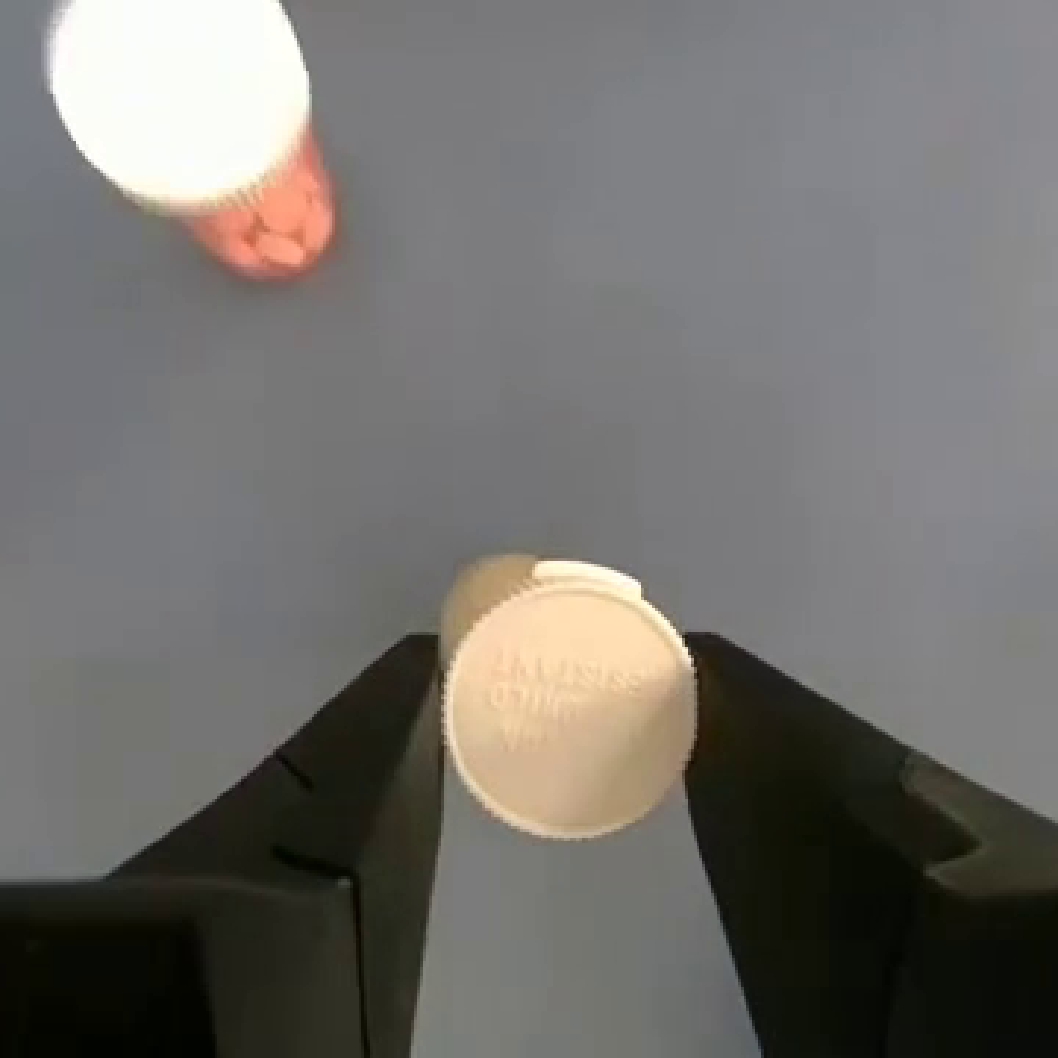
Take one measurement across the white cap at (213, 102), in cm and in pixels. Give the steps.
Physical span ≈ 2.7 cm
Endpoints: (57, 102), (307, 102)
Span in pixels = 307 - 57 = 250 px
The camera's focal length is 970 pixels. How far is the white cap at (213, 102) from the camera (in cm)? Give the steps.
Depth = focal length · physical span / span in pixels = 970 · 2.7 / 250 = 10.5 cm
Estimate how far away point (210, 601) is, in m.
0.168
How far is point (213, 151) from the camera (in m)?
0.105
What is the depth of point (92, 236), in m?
0.164
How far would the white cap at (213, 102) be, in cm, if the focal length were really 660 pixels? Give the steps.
Depth = focal length · physical span / span in pixels = 660 · 2.7 / 250 = 7.1 cm
